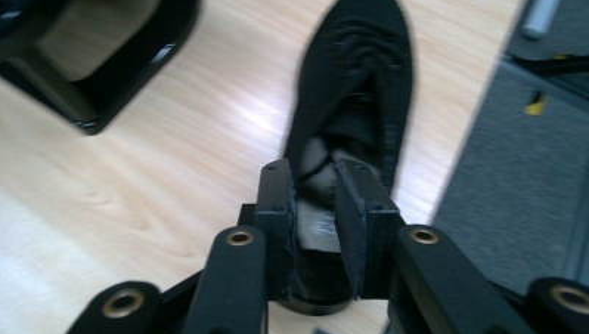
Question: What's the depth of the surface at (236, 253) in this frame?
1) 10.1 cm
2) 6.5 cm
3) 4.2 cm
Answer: 2

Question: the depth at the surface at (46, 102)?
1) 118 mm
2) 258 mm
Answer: 2

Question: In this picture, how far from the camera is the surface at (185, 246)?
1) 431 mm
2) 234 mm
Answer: 2

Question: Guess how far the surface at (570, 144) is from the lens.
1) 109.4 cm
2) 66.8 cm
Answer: 1

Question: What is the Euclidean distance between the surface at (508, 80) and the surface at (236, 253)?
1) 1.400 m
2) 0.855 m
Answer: 1

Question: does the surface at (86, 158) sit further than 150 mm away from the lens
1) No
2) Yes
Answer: 2

